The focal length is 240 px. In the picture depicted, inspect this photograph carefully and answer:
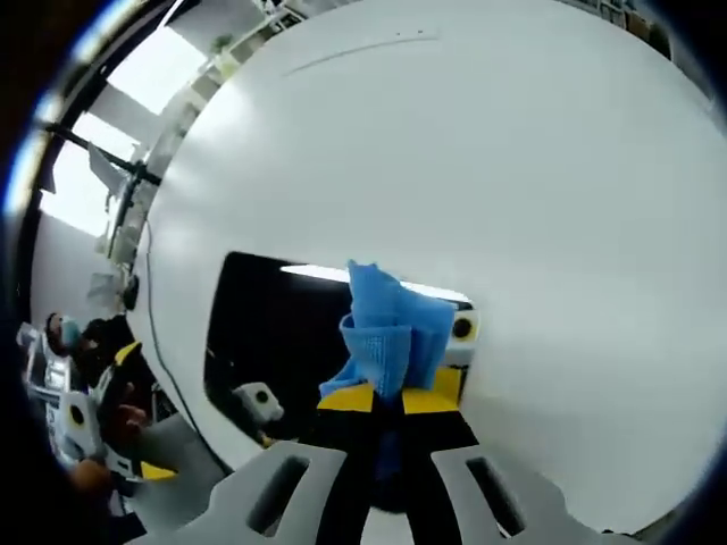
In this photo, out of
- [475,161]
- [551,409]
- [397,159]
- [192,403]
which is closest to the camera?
[551,409]

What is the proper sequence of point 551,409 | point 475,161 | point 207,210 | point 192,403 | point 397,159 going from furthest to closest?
point 207,210 → point 192,403 → point 397,159 → point 475,161 → point 551,409

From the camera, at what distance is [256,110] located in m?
0.29

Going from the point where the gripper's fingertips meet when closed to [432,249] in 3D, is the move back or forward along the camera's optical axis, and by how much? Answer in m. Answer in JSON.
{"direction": "forward", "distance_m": 0.018}

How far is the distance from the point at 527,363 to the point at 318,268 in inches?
5.97

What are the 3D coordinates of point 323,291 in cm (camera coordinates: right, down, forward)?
(-3.7, 0.9, 16.3)

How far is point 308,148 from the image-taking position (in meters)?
0.21

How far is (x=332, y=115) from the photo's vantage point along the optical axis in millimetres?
210

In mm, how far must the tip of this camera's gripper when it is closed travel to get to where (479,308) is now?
62

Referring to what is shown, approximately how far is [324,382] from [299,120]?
0.27 metres

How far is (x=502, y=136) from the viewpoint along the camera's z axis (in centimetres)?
14.3

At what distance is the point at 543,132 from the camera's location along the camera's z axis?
0.13 meters

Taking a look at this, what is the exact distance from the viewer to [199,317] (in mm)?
219

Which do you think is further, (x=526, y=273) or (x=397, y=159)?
(x=397, y=159)

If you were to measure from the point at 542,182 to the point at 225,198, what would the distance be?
0.33m

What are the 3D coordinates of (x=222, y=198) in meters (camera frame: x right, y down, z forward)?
(-0.198, -0.103, 0.250)

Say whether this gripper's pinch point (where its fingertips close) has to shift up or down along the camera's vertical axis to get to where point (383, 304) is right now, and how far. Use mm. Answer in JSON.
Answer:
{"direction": "up", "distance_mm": 44}

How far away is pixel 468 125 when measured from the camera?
0.15m

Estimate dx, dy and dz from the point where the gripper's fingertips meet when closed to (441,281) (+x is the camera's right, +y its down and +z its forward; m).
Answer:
(0.028, -0.054, 0.013)

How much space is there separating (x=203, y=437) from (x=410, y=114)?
1.386 ft

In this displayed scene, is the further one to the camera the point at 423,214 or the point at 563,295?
the point at 423,214

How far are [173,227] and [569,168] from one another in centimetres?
53.9

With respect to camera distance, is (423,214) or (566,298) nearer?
(566,298)

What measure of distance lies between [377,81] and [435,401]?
0.976 ft

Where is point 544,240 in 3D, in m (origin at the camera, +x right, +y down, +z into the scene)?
(0.105, -0.024, 0.122)

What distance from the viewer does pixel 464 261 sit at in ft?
0.45

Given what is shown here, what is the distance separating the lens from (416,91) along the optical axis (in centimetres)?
18.0
